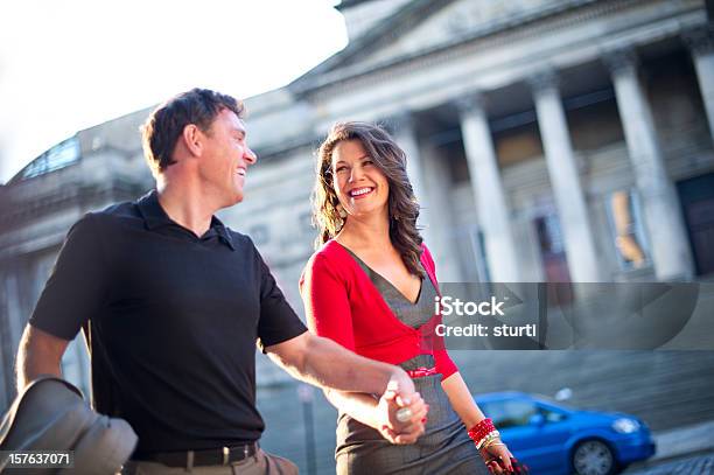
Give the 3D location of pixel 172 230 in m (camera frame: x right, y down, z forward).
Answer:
(-0.55, -0.02, 2.30)

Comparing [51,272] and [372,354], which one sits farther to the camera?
[372,354]

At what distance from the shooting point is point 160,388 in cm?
211

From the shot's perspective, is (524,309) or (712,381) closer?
(524,309)

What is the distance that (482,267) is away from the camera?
27.9m

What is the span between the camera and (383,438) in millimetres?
2434

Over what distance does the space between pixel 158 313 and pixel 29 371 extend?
355mm

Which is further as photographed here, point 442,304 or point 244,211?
point 244,211

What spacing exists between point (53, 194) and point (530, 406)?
8.16 meters

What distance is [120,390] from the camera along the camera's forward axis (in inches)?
83.7

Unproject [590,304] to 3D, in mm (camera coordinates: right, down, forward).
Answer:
(1881, 535, 6160)

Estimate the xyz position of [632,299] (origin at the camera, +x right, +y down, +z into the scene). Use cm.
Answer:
(182, 41, 507)

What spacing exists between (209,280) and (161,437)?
0.45 metres

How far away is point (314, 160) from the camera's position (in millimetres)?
3123

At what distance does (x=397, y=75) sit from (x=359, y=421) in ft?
81.5

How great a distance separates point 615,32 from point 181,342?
79.8ft

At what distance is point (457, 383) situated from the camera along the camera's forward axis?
282cm

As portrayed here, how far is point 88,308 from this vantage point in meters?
2.06

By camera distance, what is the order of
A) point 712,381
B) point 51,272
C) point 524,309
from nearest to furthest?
point 51,272
point 524,309
point 712,381

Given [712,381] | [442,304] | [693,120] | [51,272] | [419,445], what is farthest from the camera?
[693,120]

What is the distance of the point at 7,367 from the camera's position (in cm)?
1037

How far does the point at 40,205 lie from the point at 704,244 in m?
21.4

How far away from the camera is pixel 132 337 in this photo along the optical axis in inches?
83.2
